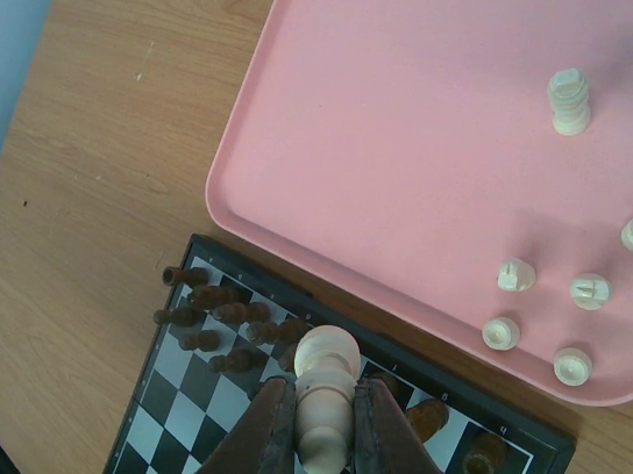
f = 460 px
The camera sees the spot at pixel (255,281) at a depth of 31.5cm.
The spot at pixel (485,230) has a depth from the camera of 25.3cm.
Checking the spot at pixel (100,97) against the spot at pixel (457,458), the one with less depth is the spot at pixel (457,458).
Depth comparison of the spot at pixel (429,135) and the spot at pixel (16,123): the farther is the spot at pixel (16,123).
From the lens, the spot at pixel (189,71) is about 40.5cm away.
